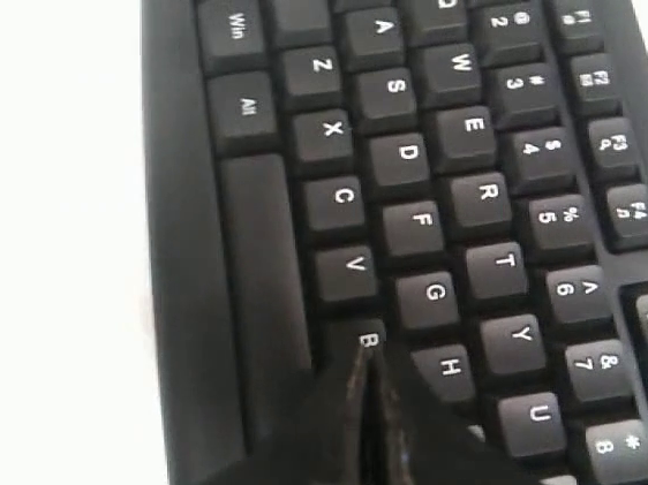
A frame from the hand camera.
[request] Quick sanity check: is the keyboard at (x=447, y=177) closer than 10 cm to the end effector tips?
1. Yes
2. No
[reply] 1
